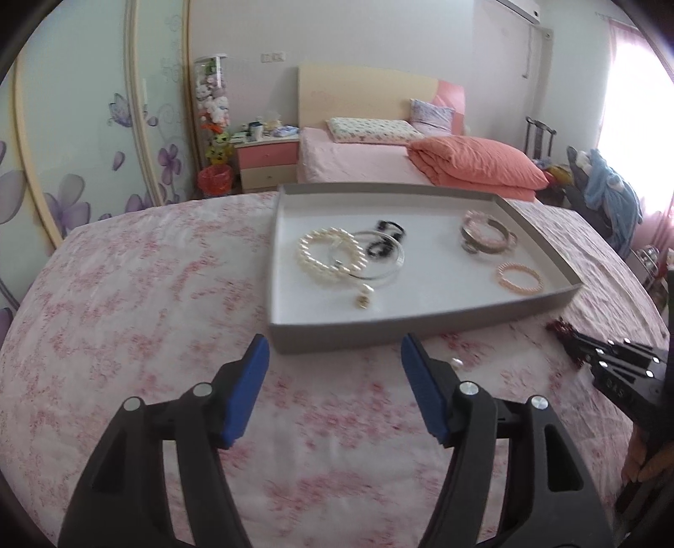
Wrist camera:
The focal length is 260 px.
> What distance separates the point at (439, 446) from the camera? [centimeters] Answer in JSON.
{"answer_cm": 12.7}
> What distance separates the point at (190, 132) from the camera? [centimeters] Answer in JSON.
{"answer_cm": 160.2}
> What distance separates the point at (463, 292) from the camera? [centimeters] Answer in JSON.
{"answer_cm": 22.4}
